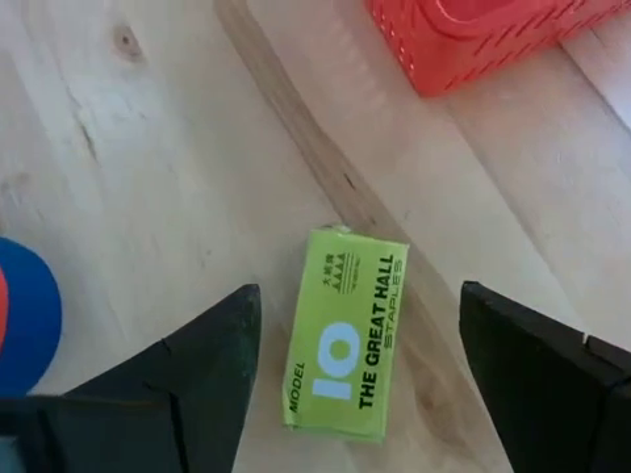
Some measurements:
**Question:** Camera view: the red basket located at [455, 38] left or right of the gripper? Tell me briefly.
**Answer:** Easy: right.

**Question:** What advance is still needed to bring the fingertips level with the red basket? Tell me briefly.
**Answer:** 2.2 cm in the pointing direction.

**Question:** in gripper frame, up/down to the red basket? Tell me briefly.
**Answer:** 6.4 cm up relative to the gripper axis.

